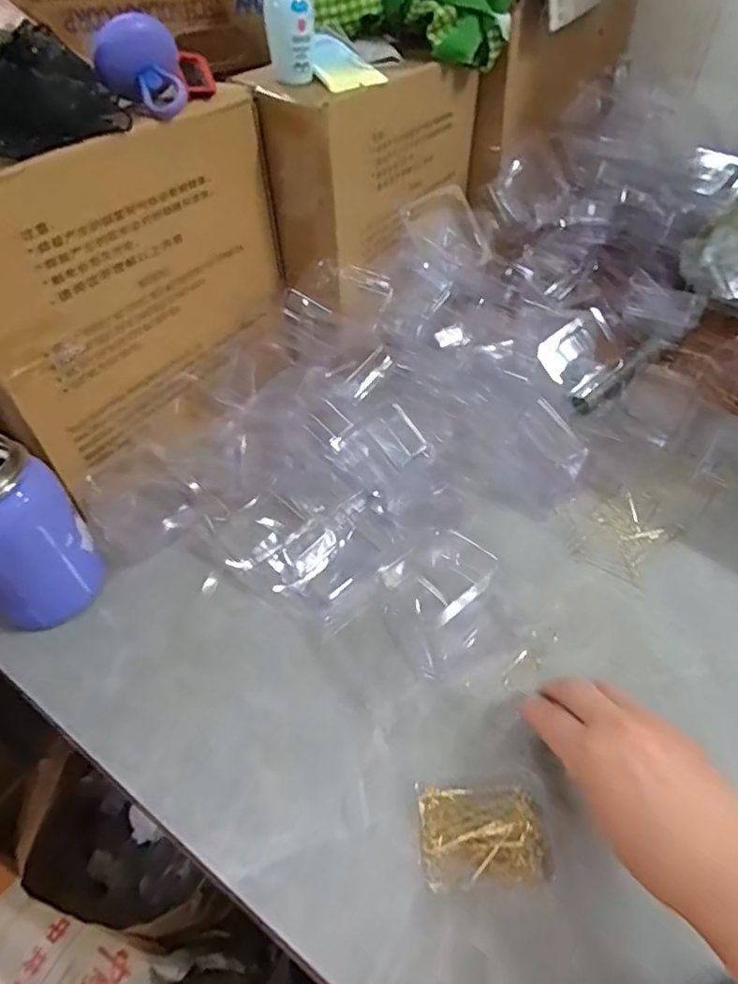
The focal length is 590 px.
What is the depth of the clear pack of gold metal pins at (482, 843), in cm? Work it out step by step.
Edge pixels: (419, 837), (546, 837)
Real size ≈ 7.6 cm
Size in the image = 546 - 419 = 127 px
Distance from the camera = focal length · real size / size in the image = 590 · 7.6 / 127 = 35.3 cm
